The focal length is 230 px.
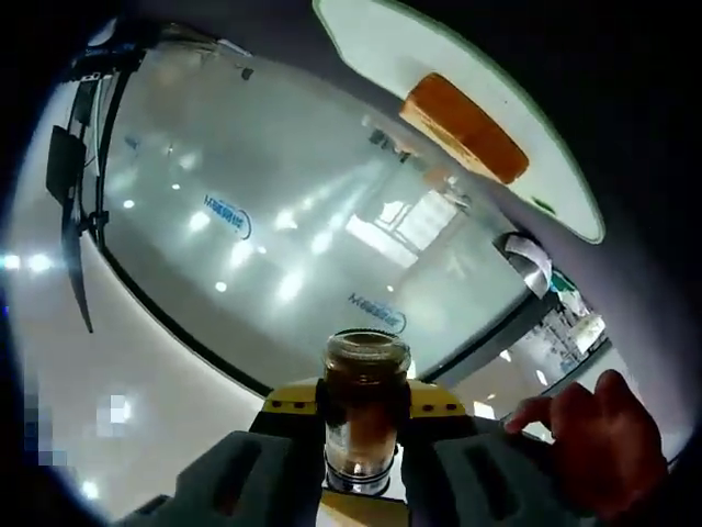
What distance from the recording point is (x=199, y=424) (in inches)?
36.61

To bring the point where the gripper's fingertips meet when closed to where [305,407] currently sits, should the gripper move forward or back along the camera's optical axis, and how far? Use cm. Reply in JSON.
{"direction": "back", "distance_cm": 5.2}

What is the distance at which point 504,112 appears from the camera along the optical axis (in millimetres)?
91

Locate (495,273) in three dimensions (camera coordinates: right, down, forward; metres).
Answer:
(0.464, 0.021, 0.702)

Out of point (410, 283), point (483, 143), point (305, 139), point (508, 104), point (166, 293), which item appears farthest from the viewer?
point (166, 293)

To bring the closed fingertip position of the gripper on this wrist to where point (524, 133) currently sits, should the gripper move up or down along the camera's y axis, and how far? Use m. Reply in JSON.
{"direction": "up", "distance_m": 0.134}

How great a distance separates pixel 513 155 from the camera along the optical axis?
0.424 feet

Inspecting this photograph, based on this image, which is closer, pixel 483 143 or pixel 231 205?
pixel 483 143

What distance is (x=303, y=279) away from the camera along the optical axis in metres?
0.802

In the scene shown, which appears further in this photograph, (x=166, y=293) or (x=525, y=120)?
(x=166, y=293)

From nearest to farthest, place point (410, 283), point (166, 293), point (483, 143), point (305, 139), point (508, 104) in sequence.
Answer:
point (508, 104), point (483, 143), point (305, 139), point (410, 283), point (166, 293)

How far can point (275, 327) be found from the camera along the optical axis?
94.1 cm

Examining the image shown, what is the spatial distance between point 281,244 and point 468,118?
709mm

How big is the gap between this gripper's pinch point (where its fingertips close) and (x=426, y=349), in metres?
0.864

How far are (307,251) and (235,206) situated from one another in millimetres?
305

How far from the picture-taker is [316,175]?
62.7 cm

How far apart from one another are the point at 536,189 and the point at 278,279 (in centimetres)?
81.2

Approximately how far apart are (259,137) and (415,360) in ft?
3.398

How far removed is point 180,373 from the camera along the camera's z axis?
1.042m

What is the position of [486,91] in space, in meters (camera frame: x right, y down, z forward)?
(0.068, -0.094, 0.083)

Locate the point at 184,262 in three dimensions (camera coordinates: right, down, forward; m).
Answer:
(-0.805, -0.022, 0.844)

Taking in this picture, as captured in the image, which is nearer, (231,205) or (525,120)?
(525,120)

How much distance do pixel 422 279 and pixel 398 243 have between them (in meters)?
0.152

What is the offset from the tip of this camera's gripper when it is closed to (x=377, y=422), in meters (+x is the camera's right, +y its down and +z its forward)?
(-0.004, 0.011, -0.043)

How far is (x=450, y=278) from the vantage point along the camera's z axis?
73.2 centimetres

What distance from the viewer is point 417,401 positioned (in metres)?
0.078

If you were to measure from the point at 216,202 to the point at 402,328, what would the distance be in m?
0.835
